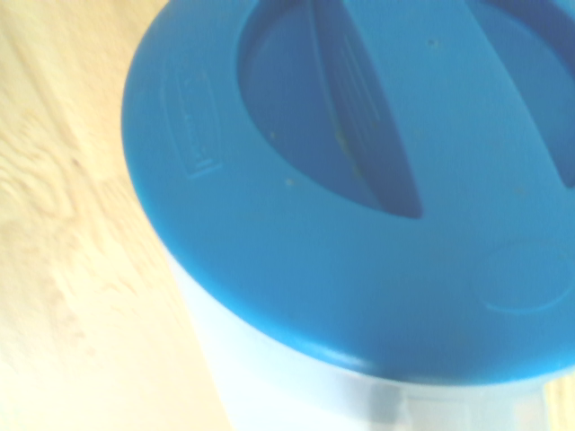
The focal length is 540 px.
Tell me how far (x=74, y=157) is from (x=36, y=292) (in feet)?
0.27

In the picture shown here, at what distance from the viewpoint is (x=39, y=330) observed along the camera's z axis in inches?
12.85

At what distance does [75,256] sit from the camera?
0.32m

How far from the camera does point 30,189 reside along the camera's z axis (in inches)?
12.24

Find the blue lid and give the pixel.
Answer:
(358, 180)

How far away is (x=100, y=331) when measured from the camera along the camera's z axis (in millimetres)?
333

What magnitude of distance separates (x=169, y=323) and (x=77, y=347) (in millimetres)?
55

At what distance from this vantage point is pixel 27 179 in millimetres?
310

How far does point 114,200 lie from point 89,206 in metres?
0.01

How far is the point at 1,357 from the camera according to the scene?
325 millimetres

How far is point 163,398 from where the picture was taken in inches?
13.76

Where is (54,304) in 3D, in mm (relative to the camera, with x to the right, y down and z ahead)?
(-139, 56, 325)

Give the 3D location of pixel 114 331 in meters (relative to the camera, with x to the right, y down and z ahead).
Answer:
(-0.106, 0.074, 0.334)

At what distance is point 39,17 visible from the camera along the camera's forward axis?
0.29 meters
